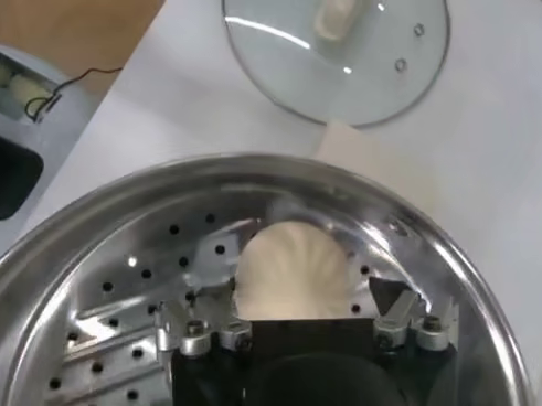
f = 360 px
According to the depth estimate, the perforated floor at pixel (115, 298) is 26 cm from the camera.
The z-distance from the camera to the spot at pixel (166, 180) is 25 cm.
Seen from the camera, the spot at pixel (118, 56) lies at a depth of 117 cm.
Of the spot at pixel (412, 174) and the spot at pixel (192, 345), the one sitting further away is the spot at pixel (412, 174).
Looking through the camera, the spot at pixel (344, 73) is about 43 cm away.
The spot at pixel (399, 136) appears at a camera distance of 43 cm.
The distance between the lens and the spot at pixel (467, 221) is 43 cm.
